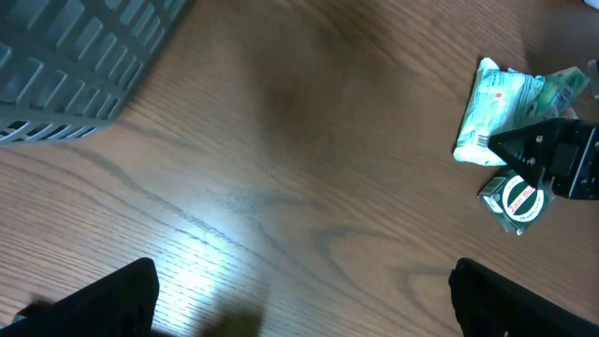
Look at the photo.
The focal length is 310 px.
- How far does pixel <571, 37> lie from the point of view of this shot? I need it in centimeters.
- 38.8 centimeters.
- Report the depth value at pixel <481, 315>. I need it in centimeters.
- 7.7 centimeters.
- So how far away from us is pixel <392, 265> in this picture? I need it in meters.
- 0.357 meters.
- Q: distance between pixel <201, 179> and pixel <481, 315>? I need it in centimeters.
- 29.0 centimeters.
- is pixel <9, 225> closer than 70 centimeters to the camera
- Yes.
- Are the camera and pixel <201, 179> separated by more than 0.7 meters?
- No.
